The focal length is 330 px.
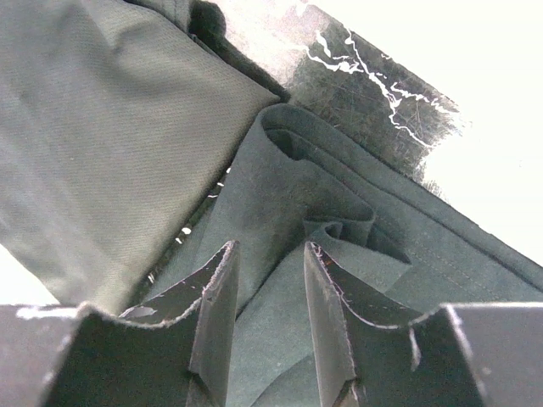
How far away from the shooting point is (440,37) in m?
0.134

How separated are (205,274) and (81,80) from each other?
0.455 ft

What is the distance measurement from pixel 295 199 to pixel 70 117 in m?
0.134

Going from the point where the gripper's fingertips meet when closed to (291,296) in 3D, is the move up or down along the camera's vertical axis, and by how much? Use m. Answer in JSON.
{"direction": "down", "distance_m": 0.030}

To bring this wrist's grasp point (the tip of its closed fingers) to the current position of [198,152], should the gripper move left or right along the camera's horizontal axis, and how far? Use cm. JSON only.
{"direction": "left", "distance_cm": 3.8}

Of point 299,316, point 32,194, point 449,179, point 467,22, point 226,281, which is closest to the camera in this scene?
point 226,281

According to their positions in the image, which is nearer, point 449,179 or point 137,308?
point 137,308

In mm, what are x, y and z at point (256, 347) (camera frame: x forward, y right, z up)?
(199, -11, -84)

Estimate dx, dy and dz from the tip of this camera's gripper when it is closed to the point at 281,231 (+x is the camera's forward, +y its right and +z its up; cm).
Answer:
(2.2, 0.5, 0.7)

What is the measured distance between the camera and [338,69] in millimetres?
152

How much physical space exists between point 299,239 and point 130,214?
9.9cm

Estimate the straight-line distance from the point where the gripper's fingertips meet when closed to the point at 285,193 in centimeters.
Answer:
3.1

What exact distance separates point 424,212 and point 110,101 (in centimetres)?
16.9

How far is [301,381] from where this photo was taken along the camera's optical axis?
218 millimetres

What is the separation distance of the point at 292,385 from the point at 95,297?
0.487 feet

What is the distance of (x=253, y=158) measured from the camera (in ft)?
0.528

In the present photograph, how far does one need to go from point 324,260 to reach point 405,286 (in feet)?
0.260

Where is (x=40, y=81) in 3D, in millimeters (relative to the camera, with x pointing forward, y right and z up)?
(184, -132, 70)

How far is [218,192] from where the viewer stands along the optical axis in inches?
7.58

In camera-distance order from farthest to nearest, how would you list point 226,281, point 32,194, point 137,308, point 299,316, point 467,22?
1. point 32,194
2. point 299,316
3. point 467,22
4. point 226,281
5. point 137,308

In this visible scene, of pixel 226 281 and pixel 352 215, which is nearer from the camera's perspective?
pixel 226 281

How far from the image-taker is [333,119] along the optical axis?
0.160m

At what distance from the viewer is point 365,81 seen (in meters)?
0.150

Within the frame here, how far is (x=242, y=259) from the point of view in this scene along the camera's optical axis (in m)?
0.183

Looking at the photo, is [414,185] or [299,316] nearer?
[414,185]

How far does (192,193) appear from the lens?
18.4 centimetres

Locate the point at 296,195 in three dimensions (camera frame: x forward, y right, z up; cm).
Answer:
(16.3, 1.1, 0.6)
